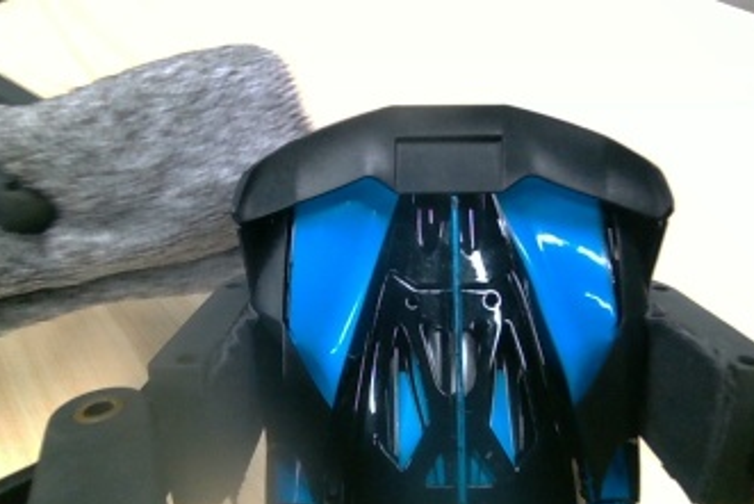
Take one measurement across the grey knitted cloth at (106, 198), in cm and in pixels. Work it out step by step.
True span ~ 6.5 cm
Edge pixels: (86, 87), (125, 297)
Span in pixels = sqrt((125 - 86)**2 + (297 - 87)**2) = 214 px
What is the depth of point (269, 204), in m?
0.076
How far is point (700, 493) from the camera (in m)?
0.066
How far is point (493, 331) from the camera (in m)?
0.074
